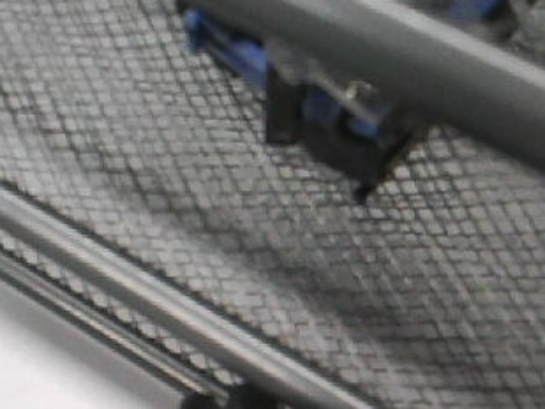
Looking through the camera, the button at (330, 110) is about 0.112 m away.
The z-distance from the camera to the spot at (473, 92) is 0.066 m.
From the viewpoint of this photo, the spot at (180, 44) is 0.248 m away.
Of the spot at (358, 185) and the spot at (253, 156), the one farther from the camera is the spot at (253, 156).
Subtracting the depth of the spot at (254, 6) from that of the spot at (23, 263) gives 0.109 m.
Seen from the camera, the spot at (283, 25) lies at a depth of 0.070 m.
